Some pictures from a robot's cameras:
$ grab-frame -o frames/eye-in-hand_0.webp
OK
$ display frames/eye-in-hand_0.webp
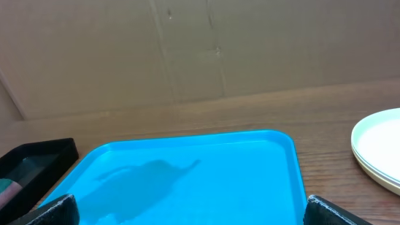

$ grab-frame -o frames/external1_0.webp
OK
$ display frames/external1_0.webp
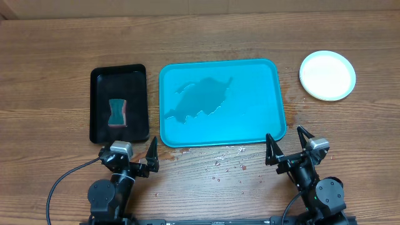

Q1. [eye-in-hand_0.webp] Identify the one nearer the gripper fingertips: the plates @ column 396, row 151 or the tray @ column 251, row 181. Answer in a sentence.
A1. Between the plates @ column 396, row 151 and the tray @ column 251, row 181, the closer to the fingers is the tray.

